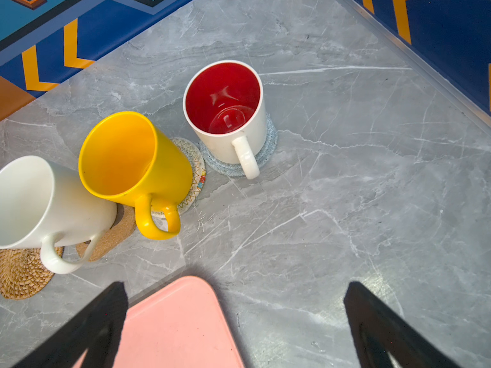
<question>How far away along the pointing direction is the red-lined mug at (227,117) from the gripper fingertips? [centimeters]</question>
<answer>roughly 22.0 centimeters</answer>
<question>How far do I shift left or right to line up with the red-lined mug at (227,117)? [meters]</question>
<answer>left: 0.011 meters</answer>
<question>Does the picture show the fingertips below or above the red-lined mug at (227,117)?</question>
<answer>below</answer>
